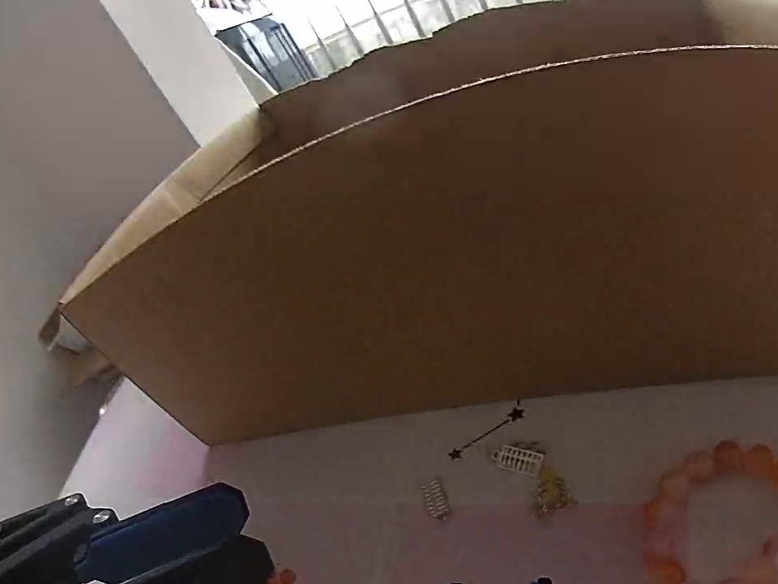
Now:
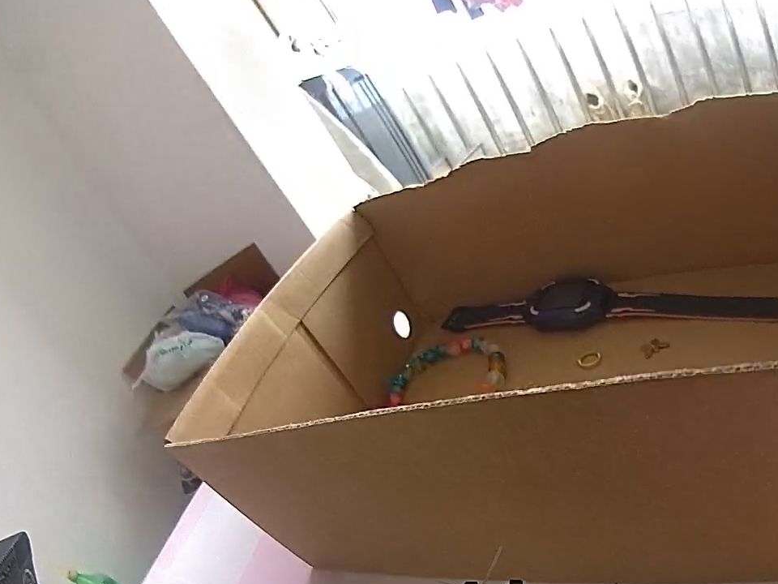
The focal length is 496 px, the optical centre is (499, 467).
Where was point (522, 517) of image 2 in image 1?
[405, 291]
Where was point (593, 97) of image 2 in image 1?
hidden
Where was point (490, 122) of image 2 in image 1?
hidden
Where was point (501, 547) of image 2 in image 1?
[390, 351]
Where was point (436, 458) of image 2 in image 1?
[313, 214]
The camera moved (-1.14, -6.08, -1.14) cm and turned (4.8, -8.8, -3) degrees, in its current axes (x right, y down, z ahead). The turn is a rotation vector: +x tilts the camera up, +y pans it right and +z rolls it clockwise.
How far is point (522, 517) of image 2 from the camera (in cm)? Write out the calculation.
Match in image 1: (405, 291)
Lens distortion: too large to triangulate
Estimated depth ~ 16.6 cm
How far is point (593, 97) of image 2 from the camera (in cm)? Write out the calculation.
Match in image 1: hidden, so can't triangulate
Estimated depth ~ 179.7 cm
